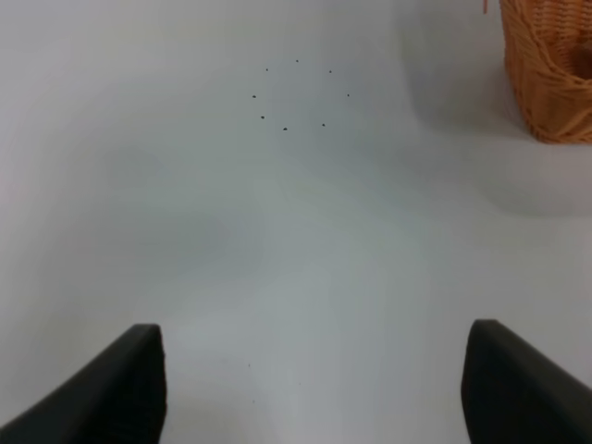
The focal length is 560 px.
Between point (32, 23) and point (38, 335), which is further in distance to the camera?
point (32, 23)

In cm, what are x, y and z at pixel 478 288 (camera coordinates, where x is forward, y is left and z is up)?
(40.5, -12.8, -4.5)

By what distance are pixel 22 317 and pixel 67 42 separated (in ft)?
0.937

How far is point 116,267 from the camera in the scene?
1.356 ft

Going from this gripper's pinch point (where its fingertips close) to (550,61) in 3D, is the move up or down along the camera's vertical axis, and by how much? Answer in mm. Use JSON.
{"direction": "up", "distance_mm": 143}

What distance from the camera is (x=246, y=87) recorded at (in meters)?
0.513

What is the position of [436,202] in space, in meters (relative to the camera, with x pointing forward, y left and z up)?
(0.445, -0.107, 0.019)

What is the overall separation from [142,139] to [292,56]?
164 millimetres

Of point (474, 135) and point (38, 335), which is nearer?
point (38, 335)

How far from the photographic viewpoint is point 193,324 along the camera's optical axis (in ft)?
1.279

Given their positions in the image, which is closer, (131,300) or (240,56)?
(131,300)

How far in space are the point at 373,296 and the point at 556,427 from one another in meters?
0.318

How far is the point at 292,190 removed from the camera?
451 mm

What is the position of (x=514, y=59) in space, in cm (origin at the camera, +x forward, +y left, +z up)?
(47.0, -17.7, 13.8)

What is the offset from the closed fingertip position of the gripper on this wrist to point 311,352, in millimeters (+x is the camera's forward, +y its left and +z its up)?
(255, -3, -56)

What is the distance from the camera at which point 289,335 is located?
385 mm

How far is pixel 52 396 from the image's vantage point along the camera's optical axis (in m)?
0.091

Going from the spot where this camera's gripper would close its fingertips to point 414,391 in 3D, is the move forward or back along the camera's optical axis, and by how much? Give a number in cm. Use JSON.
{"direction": "forward", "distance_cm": 24.2}

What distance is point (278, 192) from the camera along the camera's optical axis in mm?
450

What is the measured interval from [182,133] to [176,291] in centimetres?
15.0

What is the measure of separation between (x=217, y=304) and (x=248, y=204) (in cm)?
8.8

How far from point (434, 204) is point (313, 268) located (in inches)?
4.41

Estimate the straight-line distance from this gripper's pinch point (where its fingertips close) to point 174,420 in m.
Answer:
0.263

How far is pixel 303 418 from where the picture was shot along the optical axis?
35.6cm

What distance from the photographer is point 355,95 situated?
0.507 metres
